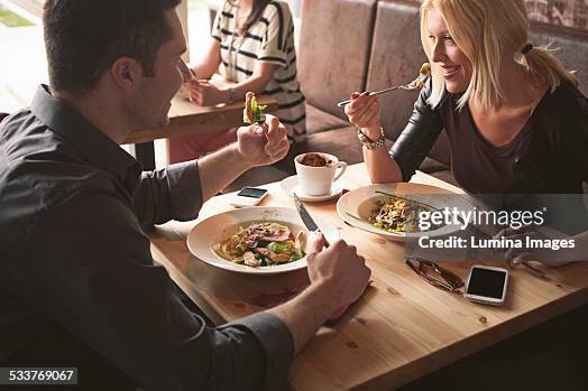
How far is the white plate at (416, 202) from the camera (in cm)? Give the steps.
Opposite edges: (338, 215), (475, 208)
Physical size ≈ 32.1 cm
Size in pixels = √((475 − 338)² + (215 − 208)²) = 137 px
Focal length ≈ 740 px
Depth = focal length × physical size ÷ size in pixels = 740 × 32.1 ÷ 137 = 173.4 cm
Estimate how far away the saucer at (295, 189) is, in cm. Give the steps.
Opposite edges: (280, 186), (343, 189)
Physical size ≈ 15.7 cm
Size in pixels = √((343 − 280)² + (189 − 186)²) = 63 px
Depth = focal length × physical size ÷ size in pixels = 740 × 15.7 ÷ 63 = 184.4 cm
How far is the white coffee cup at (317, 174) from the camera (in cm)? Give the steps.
Opposite edges: (295, 167), (345, 167)
Physical size ≈ 12.0 cm
Size in pixels = 345 − 295 = 50 px
Depth = focal length × physical size ÷ size in pixels = 740 × 12.0 ÷ 50 = 177.6 cm
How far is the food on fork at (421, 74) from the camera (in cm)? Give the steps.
Opposite edges: (428, 62), (409, 89)
Physical size ≈ 9.5 cm
Size in pixels = √((428 − 409)² + (89 − 62)²) = 33 px
Depth = focal length × physical size ÷ size in pixels = 740 × 9.5 ÷ 33 = 213.0 cm
